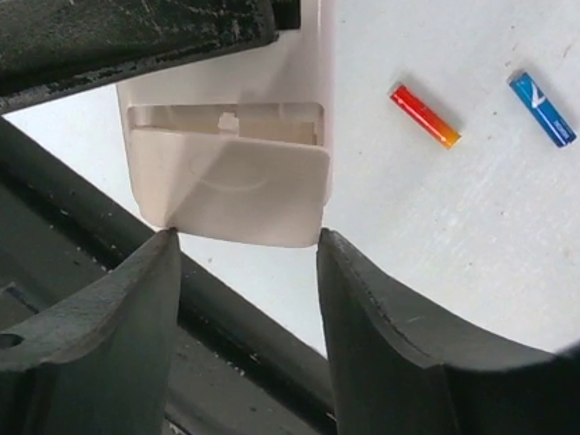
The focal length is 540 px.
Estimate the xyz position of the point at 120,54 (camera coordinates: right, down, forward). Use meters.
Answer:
(-0.037, -0.036, 0.114)

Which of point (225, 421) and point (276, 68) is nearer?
point (276, 68)

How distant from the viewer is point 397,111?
308 mm

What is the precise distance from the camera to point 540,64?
0.291m

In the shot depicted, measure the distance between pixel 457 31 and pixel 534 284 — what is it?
0.147 metres

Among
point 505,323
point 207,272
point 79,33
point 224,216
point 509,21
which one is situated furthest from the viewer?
point 207,272

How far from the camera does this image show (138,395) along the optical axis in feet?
0.327

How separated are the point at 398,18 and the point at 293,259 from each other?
15.3cm

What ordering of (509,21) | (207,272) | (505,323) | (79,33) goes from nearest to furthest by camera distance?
(79,33) < (509,21) < (505,323) < (207,272)

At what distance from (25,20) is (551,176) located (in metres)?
0.276

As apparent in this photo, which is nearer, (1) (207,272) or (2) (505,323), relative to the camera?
(2) (505,323)

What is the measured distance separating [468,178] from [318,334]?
5.12 inches

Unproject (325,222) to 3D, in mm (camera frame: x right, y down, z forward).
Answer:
(21, 2, 328)

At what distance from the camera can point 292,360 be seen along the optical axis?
35.4 centimetres

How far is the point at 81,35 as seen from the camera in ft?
0.365

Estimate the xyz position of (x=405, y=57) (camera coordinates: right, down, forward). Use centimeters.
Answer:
(6.4, -9.0, 30.2)

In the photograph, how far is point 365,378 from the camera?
0.094 m

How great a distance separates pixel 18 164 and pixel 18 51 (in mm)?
287

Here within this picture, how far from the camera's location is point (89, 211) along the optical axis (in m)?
0.364

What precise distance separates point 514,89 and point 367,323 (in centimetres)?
24.0

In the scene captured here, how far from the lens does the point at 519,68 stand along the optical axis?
293mm

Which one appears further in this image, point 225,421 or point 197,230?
point 225,421

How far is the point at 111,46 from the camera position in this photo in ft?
0.371
